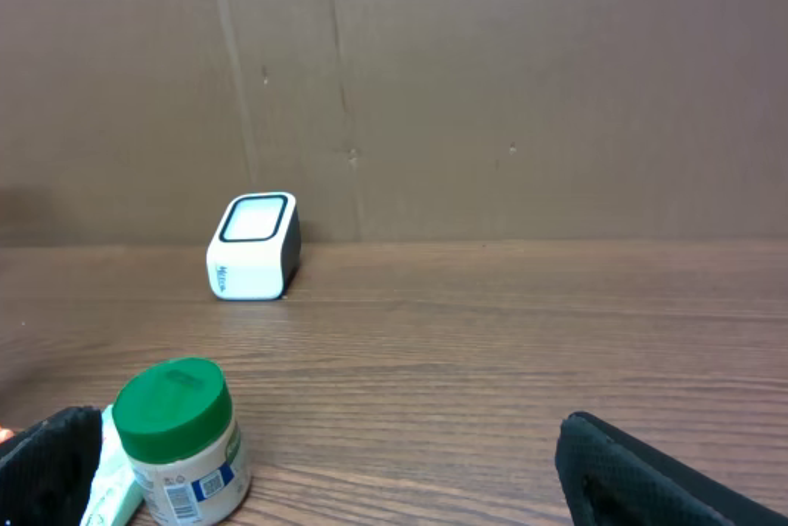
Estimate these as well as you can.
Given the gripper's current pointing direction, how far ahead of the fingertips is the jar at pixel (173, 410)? Close to 13.5 centimeters.
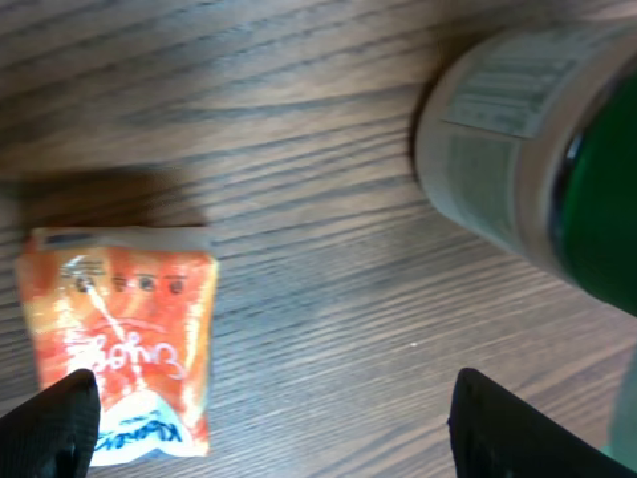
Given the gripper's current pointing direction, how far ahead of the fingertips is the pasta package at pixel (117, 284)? Close to 2.5 centimeters.
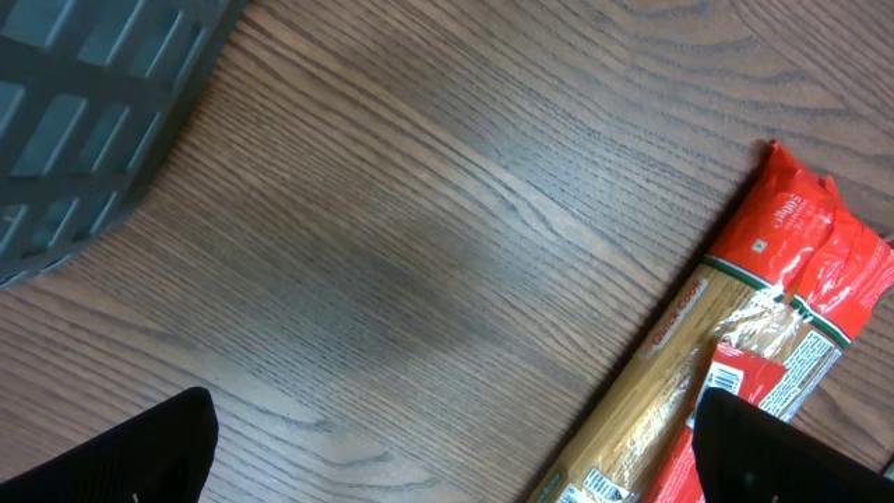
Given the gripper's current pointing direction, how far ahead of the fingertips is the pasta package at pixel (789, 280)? Close to 11.2 centimeters.
